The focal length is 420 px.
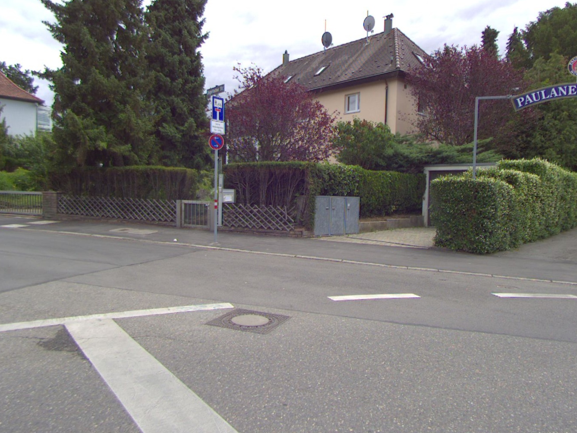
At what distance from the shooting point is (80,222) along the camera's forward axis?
1511 centimetres

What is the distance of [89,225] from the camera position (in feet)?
46.9

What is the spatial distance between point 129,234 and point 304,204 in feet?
17.5

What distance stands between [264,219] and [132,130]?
20.4 ft

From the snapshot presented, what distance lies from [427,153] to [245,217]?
27.3 ft

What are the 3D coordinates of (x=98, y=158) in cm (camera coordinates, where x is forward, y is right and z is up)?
(1781, -807, 237)

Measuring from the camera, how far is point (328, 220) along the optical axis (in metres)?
13.9

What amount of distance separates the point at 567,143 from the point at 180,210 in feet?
57.7

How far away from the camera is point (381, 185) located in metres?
15.8

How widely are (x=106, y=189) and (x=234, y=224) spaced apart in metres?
5.84

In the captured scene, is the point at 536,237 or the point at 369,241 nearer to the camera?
the point at 369,241

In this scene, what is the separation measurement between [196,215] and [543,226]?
40.2 ft

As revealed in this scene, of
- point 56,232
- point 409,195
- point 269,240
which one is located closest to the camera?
point 269,240

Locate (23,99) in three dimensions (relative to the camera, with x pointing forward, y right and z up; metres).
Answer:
(32.66, -20.72, 8.84)

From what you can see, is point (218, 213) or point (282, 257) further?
point (218, 213)

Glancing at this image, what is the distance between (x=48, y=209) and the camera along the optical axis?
16698 mm

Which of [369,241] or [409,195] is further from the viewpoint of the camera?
[409,195]

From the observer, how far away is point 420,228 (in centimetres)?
1571

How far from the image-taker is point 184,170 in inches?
578

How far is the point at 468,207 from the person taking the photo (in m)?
11.4

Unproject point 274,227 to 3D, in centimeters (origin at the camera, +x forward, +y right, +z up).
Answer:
(1343, -44, -34)

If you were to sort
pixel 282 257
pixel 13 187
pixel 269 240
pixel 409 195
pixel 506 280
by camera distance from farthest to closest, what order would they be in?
1. pixel 13 187
2. pixel 409 195
3. pixel 269 240
4. pixel 282 257
5. pixel 506 280

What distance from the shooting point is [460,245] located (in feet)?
37.9
